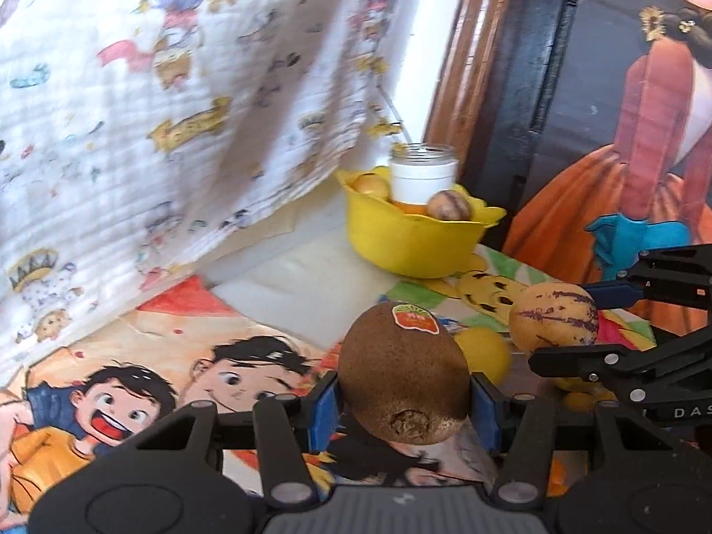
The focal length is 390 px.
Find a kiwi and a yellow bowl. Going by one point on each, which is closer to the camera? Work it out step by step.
Kiwi: at (402, 372), depth ≈ 12.8 cm
Yellow bowl: at (411, 246), depth ≈ 43.5 cm
Comparison: 12.8 < 43.5
Closer: kiwi
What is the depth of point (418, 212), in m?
0.445
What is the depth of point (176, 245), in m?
0.265
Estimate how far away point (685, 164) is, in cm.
63.3
